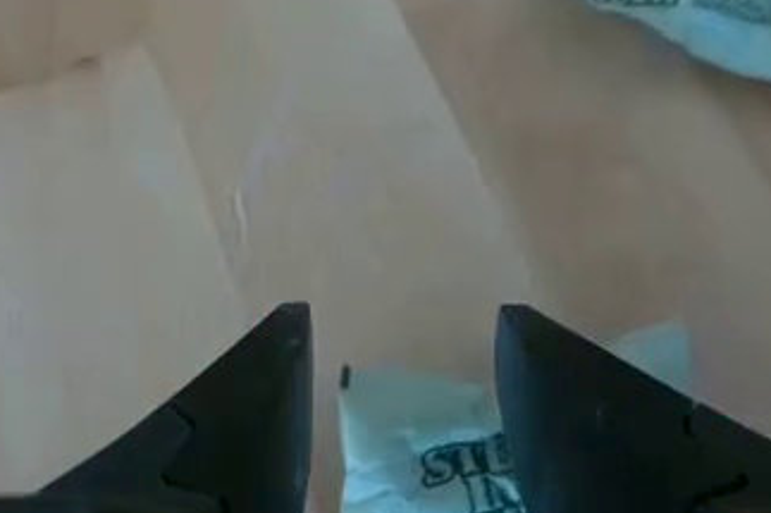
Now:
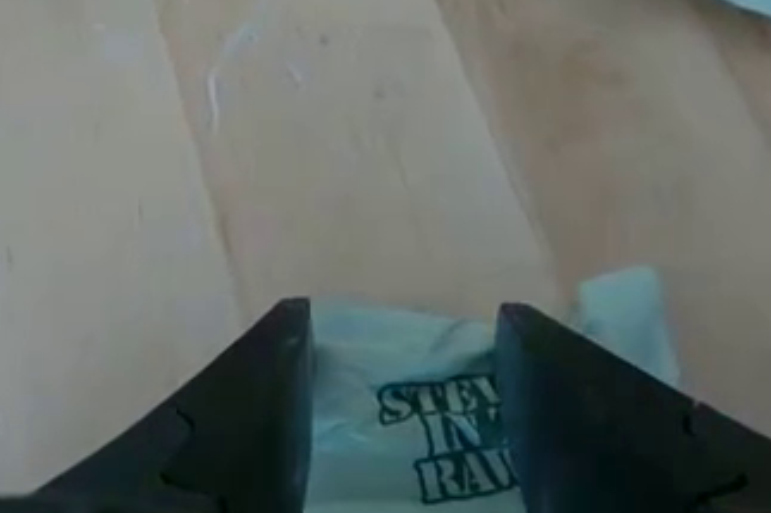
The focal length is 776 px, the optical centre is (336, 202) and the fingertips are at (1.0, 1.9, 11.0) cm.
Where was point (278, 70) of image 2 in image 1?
[297, 178]
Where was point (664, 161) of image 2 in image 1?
[679, 230]
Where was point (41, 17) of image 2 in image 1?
[77, 148]
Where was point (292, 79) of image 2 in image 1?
[311, 185]
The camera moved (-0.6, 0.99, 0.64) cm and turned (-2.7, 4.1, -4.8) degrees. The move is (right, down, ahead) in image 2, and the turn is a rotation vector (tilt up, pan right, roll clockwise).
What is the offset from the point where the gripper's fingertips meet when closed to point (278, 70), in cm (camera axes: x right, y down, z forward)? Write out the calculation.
In image 1: (297, 178)
Lens distortion: small
Without the rotation = (297, 178) rotated by (2.7, -4.1, 4.8) degrees = (245, 136)
Disparity in y = 136 − 70 = 66 px
Pixels from centre = 136 − 202 = -66 px
Depth = (focal length × move down − pixels from centre × move ahead) ÷ disparity = (776 × 0.99 − (-66) × 0.64) ÷ 66 = (768.24 − (-42.24)) ÷ 66 = 810.48 ÷ 66 = 12.3 cm
Right of the camera = (x − centre x) × depth ÷ focal length = (278 − 336) × 12.3 ÷ 776 = -0.9 cm
Down from the camera = (y − centre y) × depth ÷ focal length = (70 − 202) × 12.3 ÷ 776 = -2.1 cm
Offset = (right, down, depth) − fingertips = (-0.9, -2.1, 12.3) − (1.0, 1.9, 11.0) = (-1.9, -4.0, 1.3) cm
If I closed now, would that point be between the fingertips? no
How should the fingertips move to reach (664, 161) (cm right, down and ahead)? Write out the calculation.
In image 1: (679, 230)
Lens distortion: small
Without the rotation = (679, 230) rotated by (2.7, -4.1, 4.8) degrees = (612, 219)
Disparity in y = 219 − 161 = 58 px
Pixels from centre = 219 − 202 = 17 px
Depth = (focal length × move down − pixels from centre × move ahead) ÷ disparity = (776 × 0.99 − 17 × 0.64) ÷ 58 = (768.24 − 10.88) ÷ 58 = 757.36 ÷ 58 = 13.1 cm
Right of the camera = (x − centre x) × depth ÷ focal length = (664 − 336) × 13.1 ÷ 776 = 5.5 cm
Down from the camera = (y − centre y) × depth ÷ focal length = (161 − 202) × 13.1 ÷ 776 = -0.7 cm
Offset = (right, down, depth) − fingertips = (5.5, -0.7, 13.1) − (1.0, 1.9, 11.0) = (4.5, -2.6, 2.1) cm
If I closed now, would that point be between the fingertips? no
